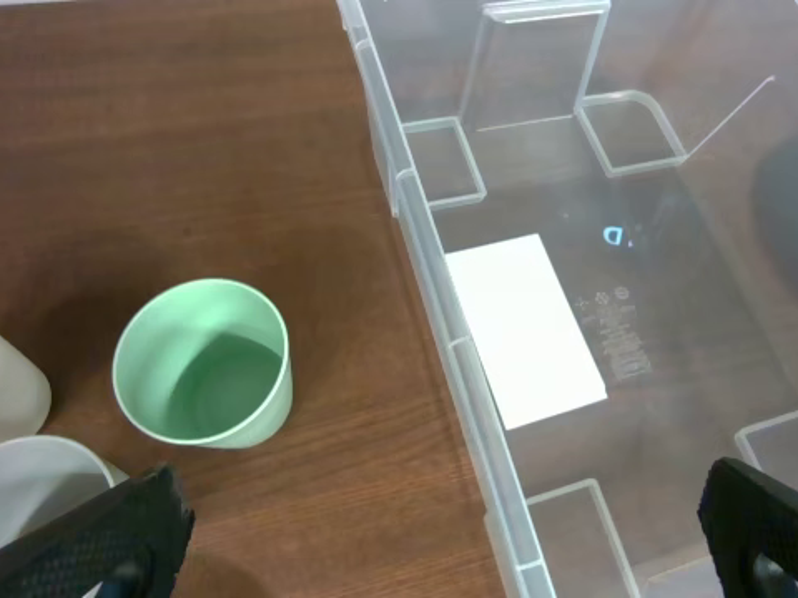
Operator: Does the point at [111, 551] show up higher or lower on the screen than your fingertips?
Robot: lower
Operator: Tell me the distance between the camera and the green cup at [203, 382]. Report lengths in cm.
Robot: approximately 32 centimetres
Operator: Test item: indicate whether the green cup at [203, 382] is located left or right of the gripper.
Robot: left
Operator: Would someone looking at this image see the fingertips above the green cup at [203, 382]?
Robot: no
